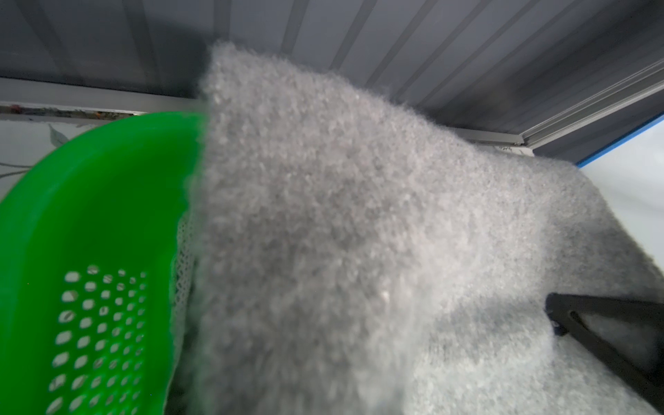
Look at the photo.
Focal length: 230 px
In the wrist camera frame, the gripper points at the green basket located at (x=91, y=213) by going up.
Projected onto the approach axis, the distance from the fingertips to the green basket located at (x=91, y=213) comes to 3 cm.
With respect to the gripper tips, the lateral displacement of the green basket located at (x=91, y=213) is 11 cm left.
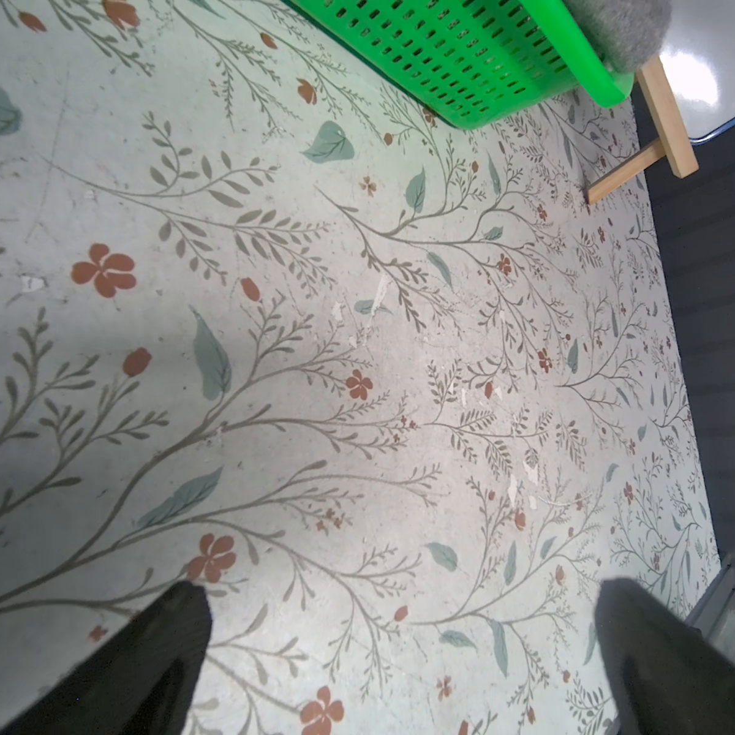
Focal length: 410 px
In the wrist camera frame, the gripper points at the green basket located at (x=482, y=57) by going up.
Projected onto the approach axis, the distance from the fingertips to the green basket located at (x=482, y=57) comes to 19 cm.
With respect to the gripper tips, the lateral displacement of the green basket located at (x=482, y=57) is 4 cm right.
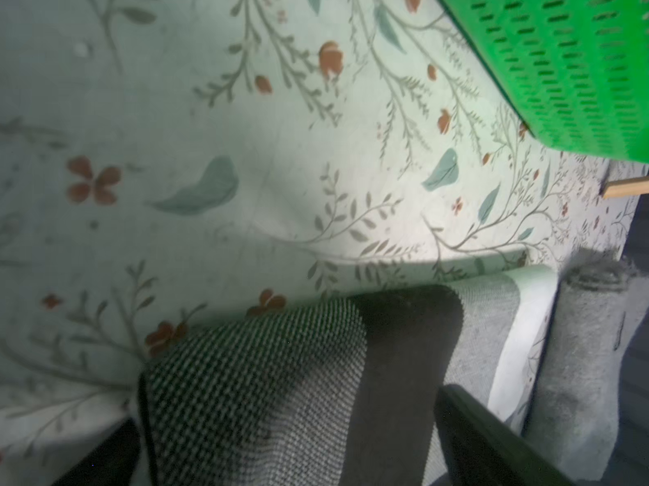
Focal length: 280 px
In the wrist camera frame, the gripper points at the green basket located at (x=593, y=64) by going up.
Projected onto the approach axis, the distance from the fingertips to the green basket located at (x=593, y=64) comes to 7 cm.
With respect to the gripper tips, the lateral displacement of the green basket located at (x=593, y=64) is 12 cm right.
